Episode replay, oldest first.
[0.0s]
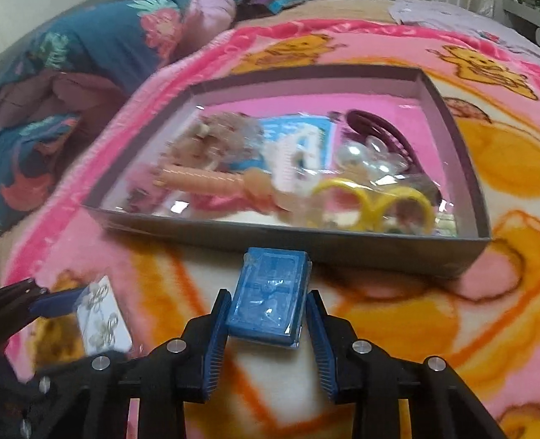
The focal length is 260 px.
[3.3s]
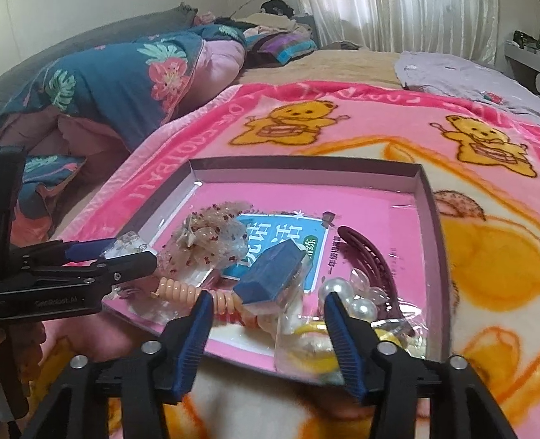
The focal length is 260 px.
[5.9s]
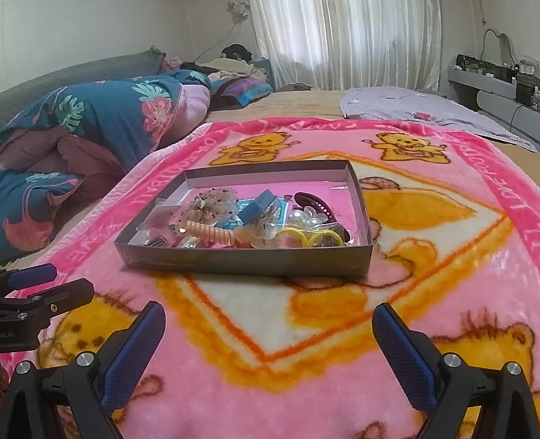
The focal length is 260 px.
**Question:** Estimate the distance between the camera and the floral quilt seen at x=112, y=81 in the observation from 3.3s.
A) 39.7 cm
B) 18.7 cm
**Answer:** A

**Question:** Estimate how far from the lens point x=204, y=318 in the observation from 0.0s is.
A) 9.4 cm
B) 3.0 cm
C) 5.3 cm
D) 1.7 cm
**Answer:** A

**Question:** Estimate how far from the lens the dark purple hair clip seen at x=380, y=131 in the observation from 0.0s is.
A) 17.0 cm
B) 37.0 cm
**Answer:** A

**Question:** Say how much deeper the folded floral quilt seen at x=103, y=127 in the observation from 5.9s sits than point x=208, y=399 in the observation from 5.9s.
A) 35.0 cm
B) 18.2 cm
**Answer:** A

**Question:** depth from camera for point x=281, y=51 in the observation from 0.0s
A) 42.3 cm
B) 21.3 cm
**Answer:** A

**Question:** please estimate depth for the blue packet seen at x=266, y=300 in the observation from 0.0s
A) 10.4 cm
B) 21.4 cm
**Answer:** A

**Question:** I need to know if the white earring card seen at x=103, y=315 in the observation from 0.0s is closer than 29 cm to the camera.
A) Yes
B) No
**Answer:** A

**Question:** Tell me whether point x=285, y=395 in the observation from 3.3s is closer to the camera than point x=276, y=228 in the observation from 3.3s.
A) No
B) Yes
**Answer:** B

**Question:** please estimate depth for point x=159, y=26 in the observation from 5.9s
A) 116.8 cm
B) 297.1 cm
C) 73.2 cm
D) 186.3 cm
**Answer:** D

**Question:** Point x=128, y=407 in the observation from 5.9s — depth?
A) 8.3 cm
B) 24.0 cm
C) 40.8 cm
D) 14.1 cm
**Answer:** D

